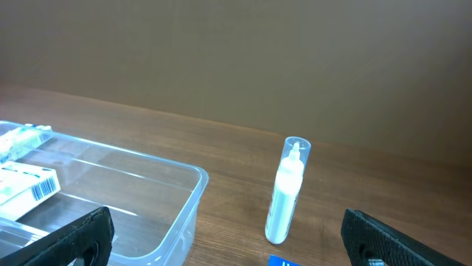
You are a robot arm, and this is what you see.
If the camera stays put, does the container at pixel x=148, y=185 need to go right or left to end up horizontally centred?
Right
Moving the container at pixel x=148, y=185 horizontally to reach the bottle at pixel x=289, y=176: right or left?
Right
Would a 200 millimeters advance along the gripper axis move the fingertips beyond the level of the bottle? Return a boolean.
True
